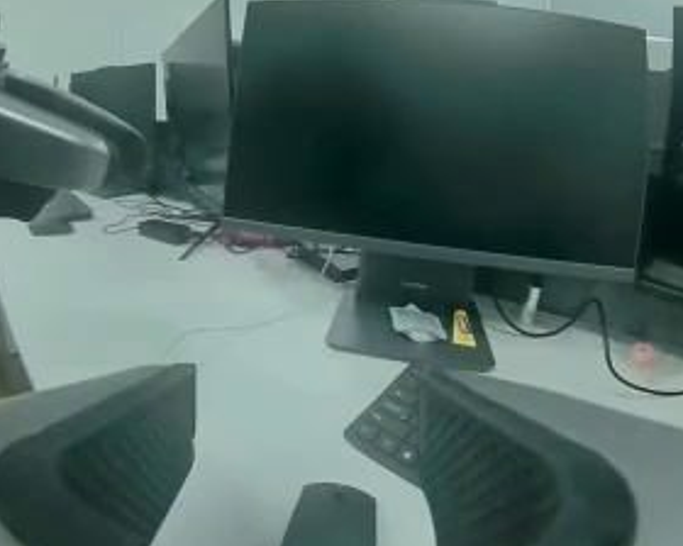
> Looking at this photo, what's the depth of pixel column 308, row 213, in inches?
Close to 18 inches.
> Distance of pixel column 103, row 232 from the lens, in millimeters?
The camera is 745 millimeters from pixel column 103, row 232.
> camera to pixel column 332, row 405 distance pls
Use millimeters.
Pixel column 332, row 405 sits about 382 millimeters away.
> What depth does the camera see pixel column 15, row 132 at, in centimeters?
Its depth is about 11 centimeters.
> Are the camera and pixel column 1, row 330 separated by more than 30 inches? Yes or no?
yes
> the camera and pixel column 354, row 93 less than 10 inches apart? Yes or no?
no
